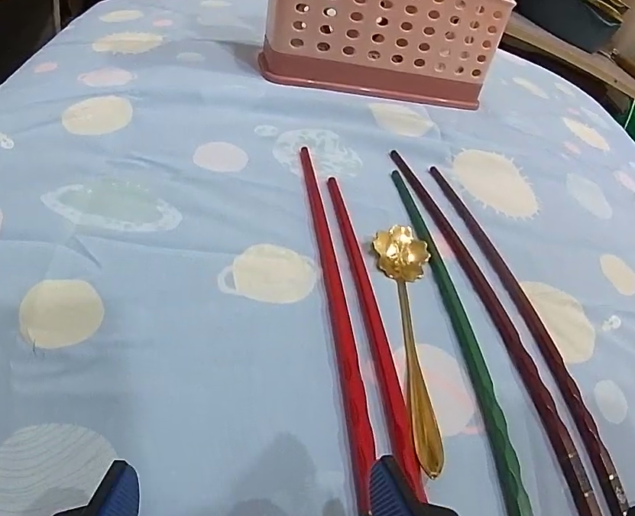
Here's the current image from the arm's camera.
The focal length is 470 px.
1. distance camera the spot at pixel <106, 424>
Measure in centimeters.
Roughly 13.8cm
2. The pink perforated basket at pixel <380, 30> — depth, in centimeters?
Roughly 31.6cm
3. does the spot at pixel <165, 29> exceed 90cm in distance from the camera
No
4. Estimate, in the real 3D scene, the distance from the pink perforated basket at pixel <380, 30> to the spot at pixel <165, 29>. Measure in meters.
Roughly 0.208m
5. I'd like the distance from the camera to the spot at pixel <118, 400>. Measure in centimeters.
Roughly 14.5cm
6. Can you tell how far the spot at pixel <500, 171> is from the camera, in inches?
Roughly 12.2in
